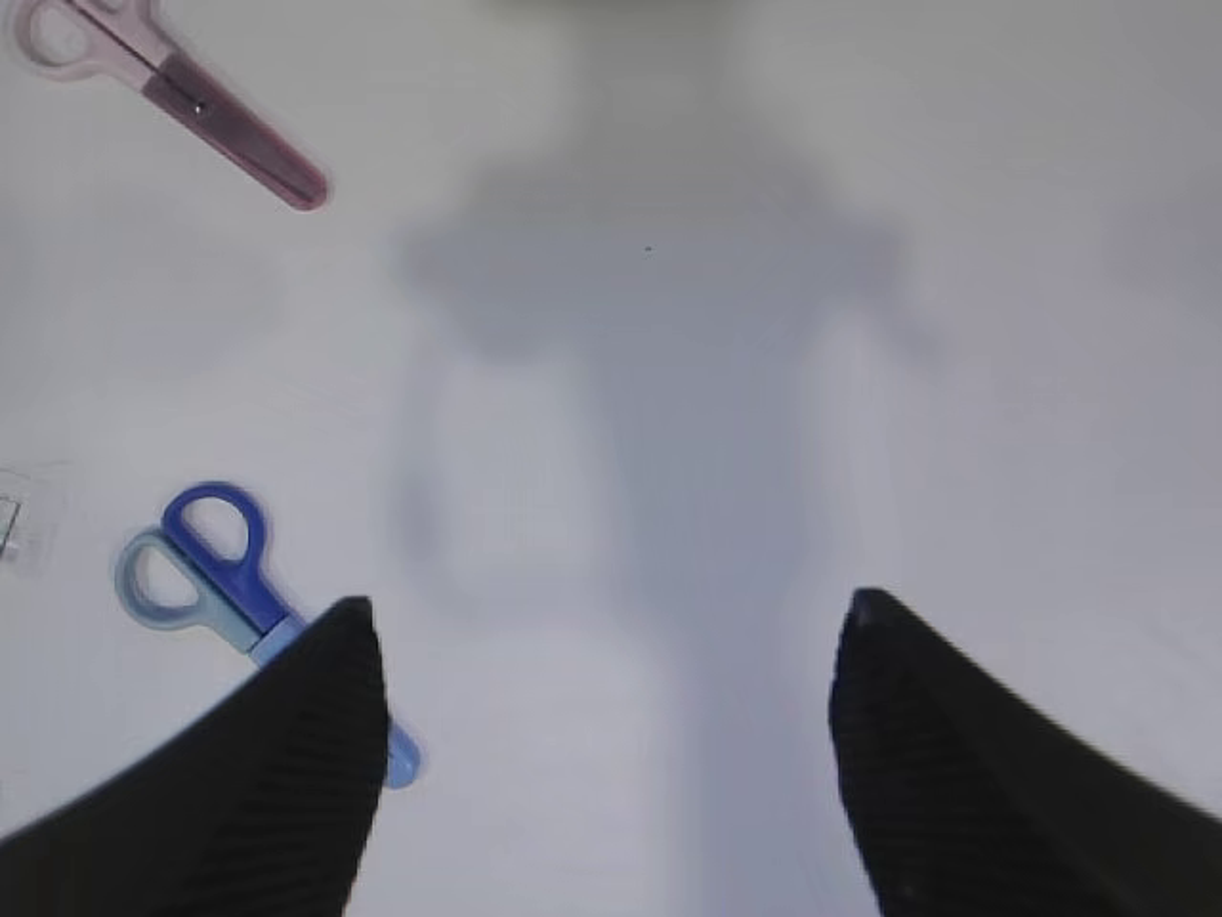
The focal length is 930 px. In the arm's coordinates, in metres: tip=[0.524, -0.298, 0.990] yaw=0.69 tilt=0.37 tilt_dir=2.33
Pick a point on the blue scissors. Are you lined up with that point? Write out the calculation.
Blue scissors: at (220, 574)
Where the gripper would land: (611, 463)
Offset right in the image ≈ -0.131 m
Offset up in the image ≈ -0.036 m
Image right, in the arm's axes = (cos(yaw), sin(yaw)) = (cos(0.69), sin(0.69)) = (0.771, 0.637)
Image up, in the arm's axes = (-sin(yaw), cos(yaw)) = (-0.637, 0.771)
Move = offset right × image right + offset up × image up = -0.131 × (0.771, 0.637) + (-0.036) × (-0.637, 0.771) = (-0.078, -0.111) m
Target = tip + move = (0.524, -0.298) + (-0.078, -0.111) = (0.446, -0.409) m
Length of the move = √((-0.078)² + (-0.111)²) = 0.136 m
Lined up (within 0.02 m)? 0.136 ≥ 0.02, so no
